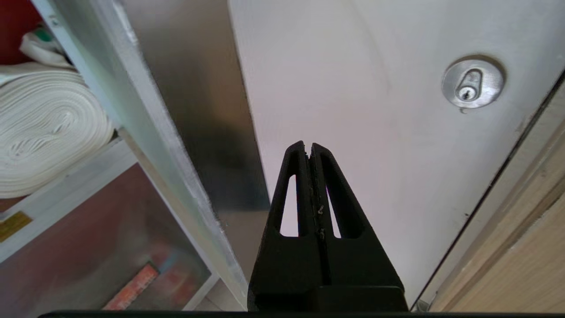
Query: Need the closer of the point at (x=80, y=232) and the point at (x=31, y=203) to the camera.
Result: point at (x=31, y=203)
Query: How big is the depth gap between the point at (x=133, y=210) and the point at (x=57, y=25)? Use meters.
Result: 0.252
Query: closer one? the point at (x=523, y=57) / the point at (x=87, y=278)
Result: point at (x=523, y=57)
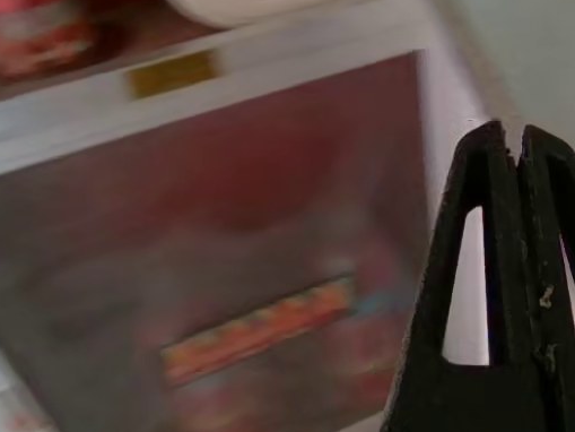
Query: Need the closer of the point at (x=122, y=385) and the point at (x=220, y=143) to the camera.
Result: point at (x=220, y=143)
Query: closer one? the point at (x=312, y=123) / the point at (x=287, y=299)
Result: point at (x=312, y=123)
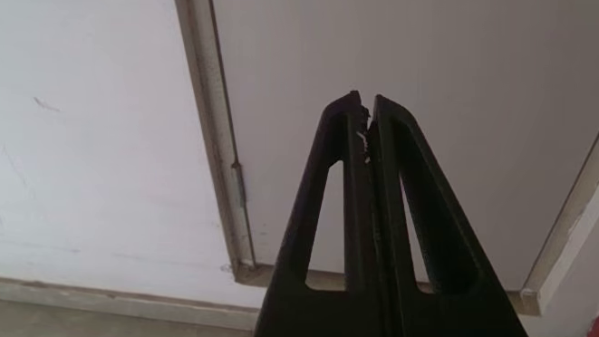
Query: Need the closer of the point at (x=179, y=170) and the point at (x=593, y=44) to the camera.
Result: point at (x=593, y=44)
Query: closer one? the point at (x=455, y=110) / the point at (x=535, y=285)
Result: point at (x=455, y=110)
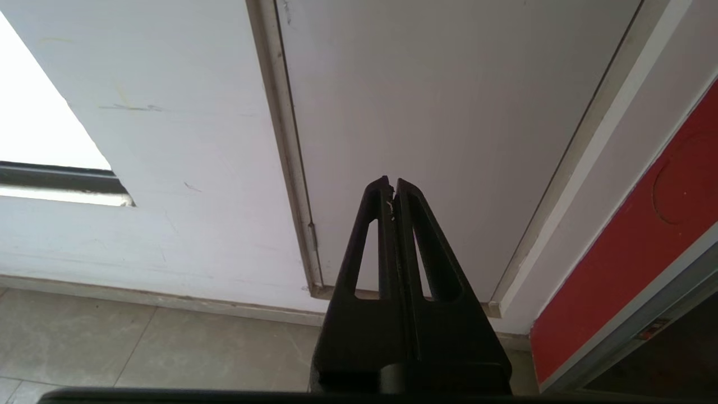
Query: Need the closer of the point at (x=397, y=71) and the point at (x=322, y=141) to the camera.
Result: point at (x=397, y=71)
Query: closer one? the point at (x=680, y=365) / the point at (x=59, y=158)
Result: point at (x=680, y=365)
